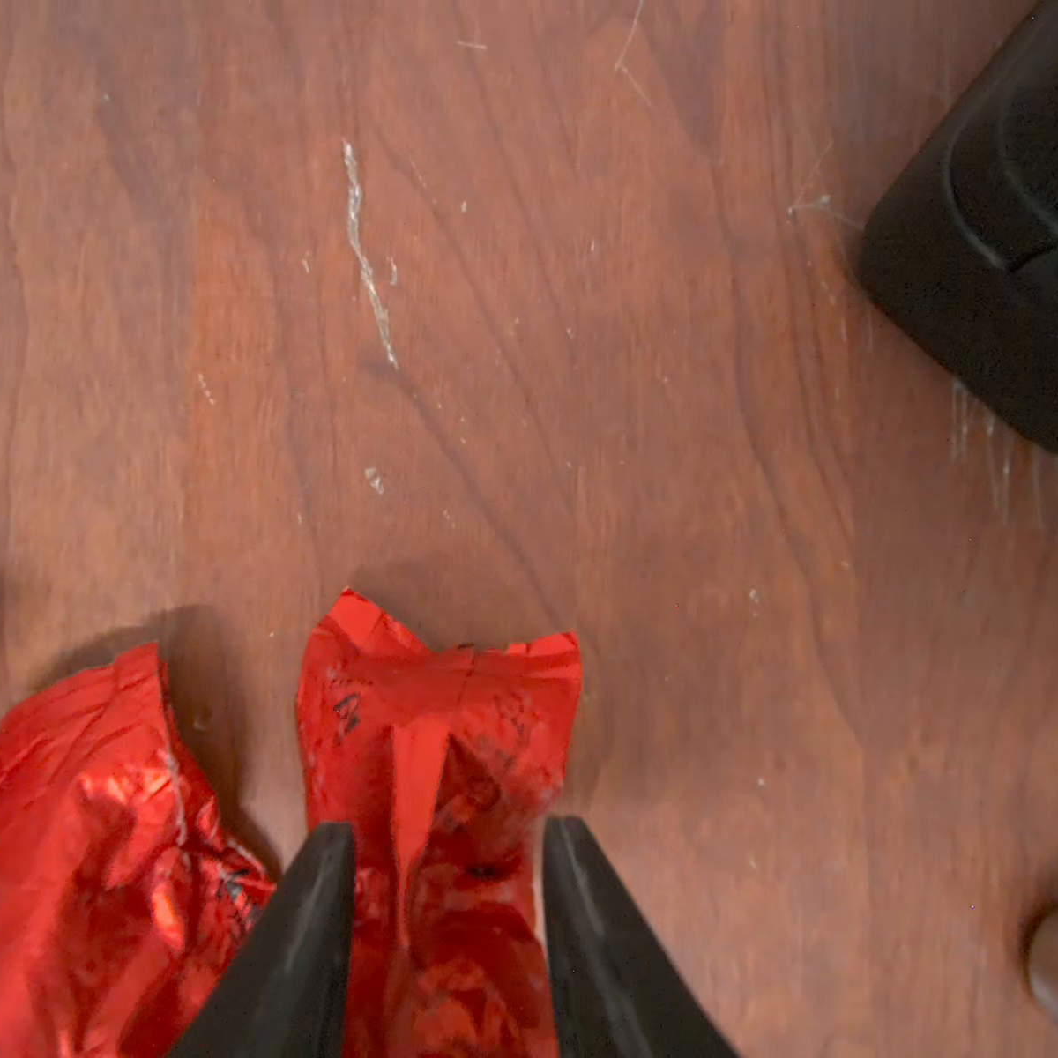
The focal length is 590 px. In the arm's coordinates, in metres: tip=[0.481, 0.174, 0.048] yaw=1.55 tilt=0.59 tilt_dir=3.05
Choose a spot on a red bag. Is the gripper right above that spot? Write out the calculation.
Red bag: at (431, 736)
Where the gripper would land: (460, 856)
Offset right in the image ~ -0.005 m
Offset up in the image ~ 0.019 m
Image right, in the arm's axes = (cos(yaw), sin(yaw)) = (cos(1.55), sin(1.55)) = (0.021, 1.000)
Image up, in the arm's axes = (-sin(yaw), cos(yaw)) = (-1.000, 0.021)
Move = offset right * image right + offset up * image up = -0.005 * (0.021, 1.000) + 0.019 * (-1.000, 0.021) = (-0.019, -0.005) m
Target = tip + move = (0.481, 0.174) + (-0.019, -0.005) = (0.462, 0.169) m
Length of the move = sqrt((-0.019)**2 + (-0.005)**2) = 0.01965 m
Lined up (within 0.02 m)? 0.01965 < 0.02, so yes
